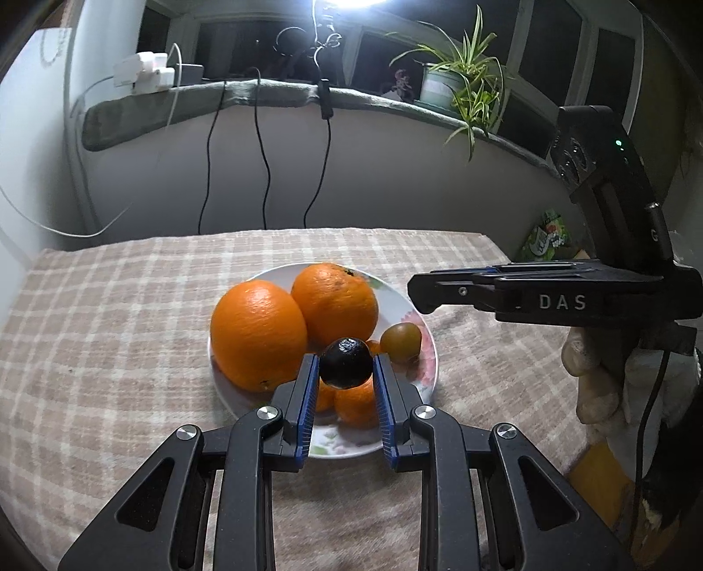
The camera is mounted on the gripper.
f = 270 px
> farther from camera: the point at 484,254 or the point at 531,330?
Options: the point at 531,330 | the point at 484,254
the point at 484,254
> farther from camera: the point at 443,377 or the point at 532,208?
Options: the point at 532,208 | the point at 443,377
the point at 532,208
> farther from camera: the point at 343,146 or the point at 545,202?
Options: the point at 343,146 | the point at 545,202
the point at 545,202
> What's the z-distance of the point at 134,390 from the camera?
Options: 15.6 centimeters | 30.8 centimeters
15.6 centimeters
